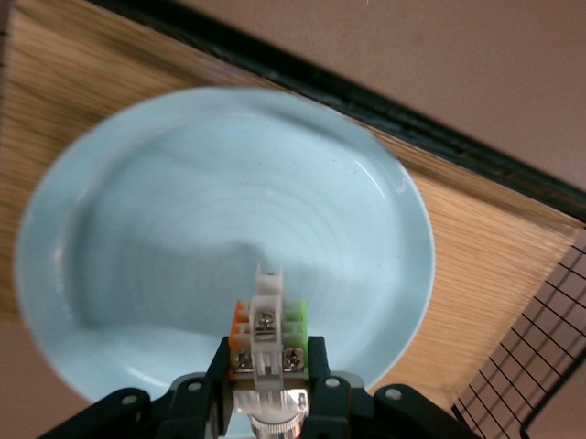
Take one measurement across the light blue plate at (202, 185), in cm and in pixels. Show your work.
Physical size ≈ 17.8 cm
Opposite edges: (17, 251), (430, 229)
Apparent size = sqrt((430 - 17)^2 + (251 - 229)^2) = 414 px
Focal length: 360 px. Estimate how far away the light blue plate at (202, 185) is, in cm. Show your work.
Distance from the camera = focal length * physical size / apparent size = 360 * 17.8 / 414 = 15.5 cm
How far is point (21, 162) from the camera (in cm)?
14.6
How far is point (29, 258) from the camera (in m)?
0.14
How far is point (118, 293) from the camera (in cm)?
16.7
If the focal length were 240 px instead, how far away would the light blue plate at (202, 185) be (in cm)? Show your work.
Distance from the camera = focal length * physical size / apparent size = 240 * 17.8 / 414 = 10.3 cm
